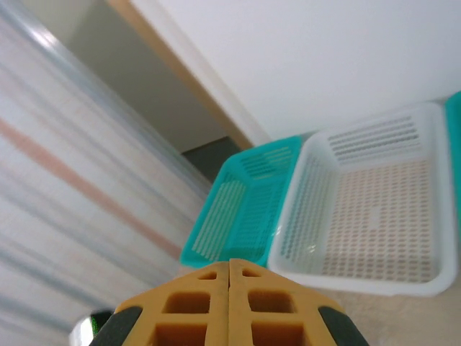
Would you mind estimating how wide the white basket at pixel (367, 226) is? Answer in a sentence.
The white basket at pixel (367, 226) is roughly 10.5 inches across.
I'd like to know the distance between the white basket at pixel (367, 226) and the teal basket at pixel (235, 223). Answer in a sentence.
Measured point to point, the white basket at pixel (367, 226) and the teal basket at pixel (235, 223) are 13.9 inches apart.
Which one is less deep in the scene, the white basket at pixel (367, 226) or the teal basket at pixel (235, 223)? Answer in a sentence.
Of the white basket at pixel (367, 226) and the teal basket at pixel (235, 223), the one in front from the camera's view is the white basket.
